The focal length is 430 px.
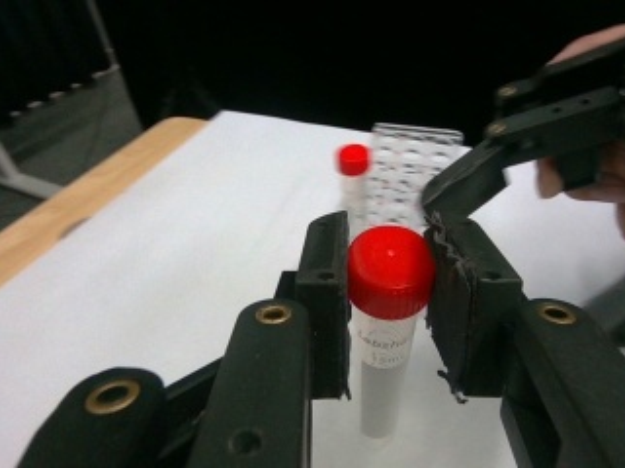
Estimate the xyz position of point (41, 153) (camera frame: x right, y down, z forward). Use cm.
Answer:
(-109.8, -33.1, 182.5)

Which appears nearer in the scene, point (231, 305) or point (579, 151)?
point (579, 151)

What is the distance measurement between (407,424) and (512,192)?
10.59 inches

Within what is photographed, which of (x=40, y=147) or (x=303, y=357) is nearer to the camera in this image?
(x=303, y=357)

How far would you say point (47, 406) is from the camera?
0.953 feet

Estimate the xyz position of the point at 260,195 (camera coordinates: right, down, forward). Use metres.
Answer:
(-0.052, -0.039, 0.447)

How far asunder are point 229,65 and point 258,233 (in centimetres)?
98.9

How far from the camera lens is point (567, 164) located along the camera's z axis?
16.9cm

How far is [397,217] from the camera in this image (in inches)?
11.81

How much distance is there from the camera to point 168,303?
13.67 inches

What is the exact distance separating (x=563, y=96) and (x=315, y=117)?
102.0 cm

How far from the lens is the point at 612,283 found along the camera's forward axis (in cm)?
32.0

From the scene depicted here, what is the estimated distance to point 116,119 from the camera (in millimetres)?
2008

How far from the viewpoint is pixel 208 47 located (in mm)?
1253

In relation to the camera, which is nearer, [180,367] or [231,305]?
[180,367]

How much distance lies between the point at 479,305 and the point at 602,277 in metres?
0.331

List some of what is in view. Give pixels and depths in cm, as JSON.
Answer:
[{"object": "red cap", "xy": [389, 283], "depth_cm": 8.3}, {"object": "white table sheet", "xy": [159, 256], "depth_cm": 39.0}]

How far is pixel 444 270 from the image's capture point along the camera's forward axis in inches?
3.23
